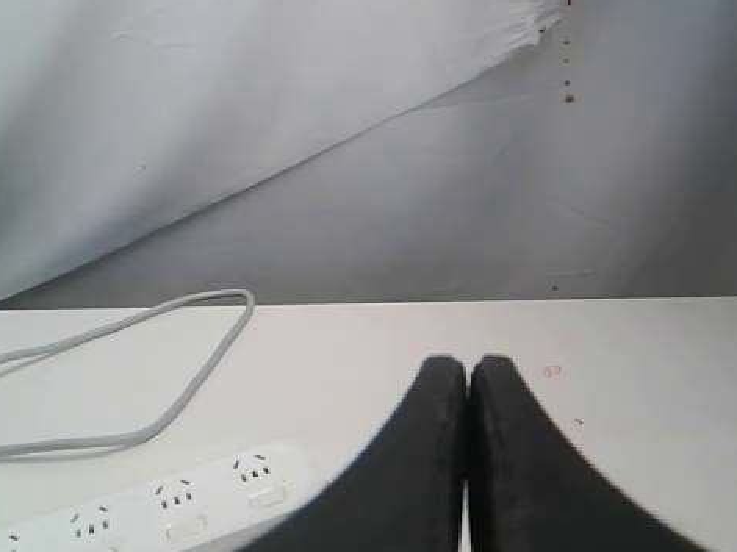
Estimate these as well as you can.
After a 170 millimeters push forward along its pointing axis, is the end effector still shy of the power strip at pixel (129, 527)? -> yep
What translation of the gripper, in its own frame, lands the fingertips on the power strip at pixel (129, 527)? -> The gripper should go 165 millimeters left, 205 millimeters down and 219 millimeters forward.
